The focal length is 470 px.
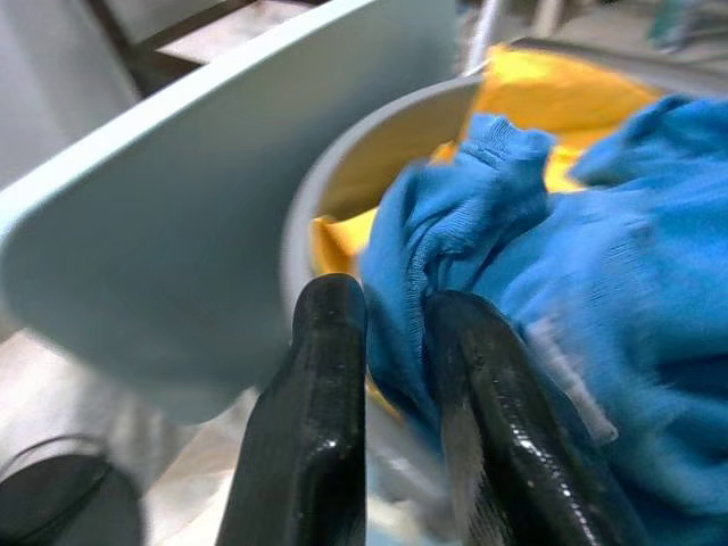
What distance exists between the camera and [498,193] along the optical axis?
123 mm

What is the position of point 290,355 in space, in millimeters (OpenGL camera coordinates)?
(-12, -13, -71)

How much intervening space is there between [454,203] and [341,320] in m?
0.059

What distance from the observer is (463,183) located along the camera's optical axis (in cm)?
12.5

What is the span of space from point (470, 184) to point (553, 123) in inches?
10.73

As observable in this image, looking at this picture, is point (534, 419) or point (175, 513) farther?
point (175, 513)

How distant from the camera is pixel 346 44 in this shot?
0.315 meters

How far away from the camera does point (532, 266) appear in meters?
0.117

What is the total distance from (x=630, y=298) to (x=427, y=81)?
0.348 m

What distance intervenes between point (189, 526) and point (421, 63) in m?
0.767

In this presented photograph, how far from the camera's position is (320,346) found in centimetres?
6.9

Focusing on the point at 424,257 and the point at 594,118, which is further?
the point at 594,118

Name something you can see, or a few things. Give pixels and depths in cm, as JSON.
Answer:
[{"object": "tub", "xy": [298, 243], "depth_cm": 24.2}]

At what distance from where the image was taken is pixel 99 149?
0.224 metres

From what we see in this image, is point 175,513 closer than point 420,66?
No

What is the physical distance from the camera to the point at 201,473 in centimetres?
79.6

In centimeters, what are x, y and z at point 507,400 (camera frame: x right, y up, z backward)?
(1.9, -1.8, -6.3)

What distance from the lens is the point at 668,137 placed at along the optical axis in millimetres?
251
